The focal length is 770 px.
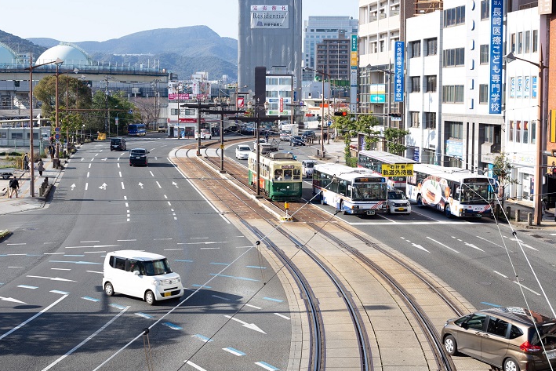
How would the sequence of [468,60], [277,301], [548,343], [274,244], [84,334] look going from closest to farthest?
[548,343]
[84,334]
[277,301]
[274,244]
[468,60]

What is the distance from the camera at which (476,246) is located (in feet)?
134

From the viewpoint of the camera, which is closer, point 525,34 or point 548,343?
point 548,343

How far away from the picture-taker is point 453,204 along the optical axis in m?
51.1

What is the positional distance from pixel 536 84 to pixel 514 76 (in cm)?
412

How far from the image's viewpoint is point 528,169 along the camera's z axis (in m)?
59.1

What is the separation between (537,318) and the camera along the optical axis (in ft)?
67.0

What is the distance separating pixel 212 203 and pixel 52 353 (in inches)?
1499

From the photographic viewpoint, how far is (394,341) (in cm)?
2294

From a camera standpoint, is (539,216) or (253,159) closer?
(539,216)

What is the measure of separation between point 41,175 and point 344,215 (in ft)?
124

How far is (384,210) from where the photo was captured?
176 ft

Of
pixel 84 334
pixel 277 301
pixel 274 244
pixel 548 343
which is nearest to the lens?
pixel 548 343

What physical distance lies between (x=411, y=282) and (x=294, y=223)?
18314mm

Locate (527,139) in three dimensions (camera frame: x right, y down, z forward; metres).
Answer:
(19.35, -3.59, 59.43)

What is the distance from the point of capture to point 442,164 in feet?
259

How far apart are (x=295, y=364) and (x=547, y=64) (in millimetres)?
41348

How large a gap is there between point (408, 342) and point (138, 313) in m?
9.62

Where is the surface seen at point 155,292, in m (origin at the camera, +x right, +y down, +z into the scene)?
(-4.42, 3.88, 27.91)

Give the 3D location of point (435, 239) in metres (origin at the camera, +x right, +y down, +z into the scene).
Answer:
(8.87, 3.05, 43.25)

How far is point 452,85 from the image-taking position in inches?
2993

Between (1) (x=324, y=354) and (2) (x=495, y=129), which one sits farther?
(2) (x=495, y=129)

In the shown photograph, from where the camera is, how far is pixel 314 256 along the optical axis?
37.5 metres
